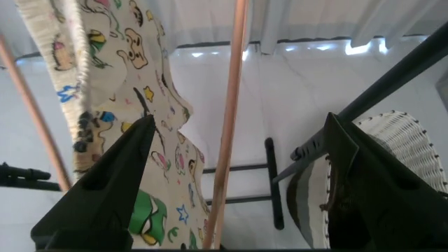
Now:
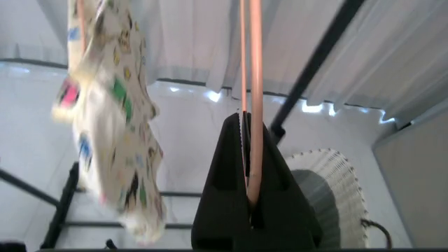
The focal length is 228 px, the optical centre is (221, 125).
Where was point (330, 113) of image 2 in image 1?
[381, 50]
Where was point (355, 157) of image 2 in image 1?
[414, 100]
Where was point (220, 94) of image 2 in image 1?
[247, 52]
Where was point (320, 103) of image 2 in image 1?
[368, 42]
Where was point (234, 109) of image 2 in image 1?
[267, 67]
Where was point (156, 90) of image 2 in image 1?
[178, 59]
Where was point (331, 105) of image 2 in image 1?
[382, 40]
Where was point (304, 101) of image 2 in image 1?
[348, 42]
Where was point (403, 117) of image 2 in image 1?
out of view
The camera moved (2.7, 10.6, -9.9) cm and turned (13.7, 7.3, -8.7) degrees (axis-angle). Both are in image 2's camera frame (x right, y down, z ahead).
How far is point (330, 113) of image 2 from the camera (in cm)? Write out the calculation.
In image 1: (381, 50)
Lens distortion: small
Corrected for the turn = (381, 50) rotated by (-13.7, -7.3, 8.7) degrees = (341, 130)
Disparity in y = 130 − 113 = 17 px
Pixels from centre = 130 − 125 = 5 px
Depth = (focal length × move down − pixels from centre × move ahead) / disparity = (228 × 10.6 − 5 × (-9.9)) / 17 = (2416.8 − (-49.5)) / 17 = 2466.3 / 17 = 145.1 cm
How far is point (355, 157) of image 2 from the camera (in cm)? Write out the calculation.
In image 1: (414, 100)
Lens distortion: too large to triangulate
Depth ≈ 129.3 cm
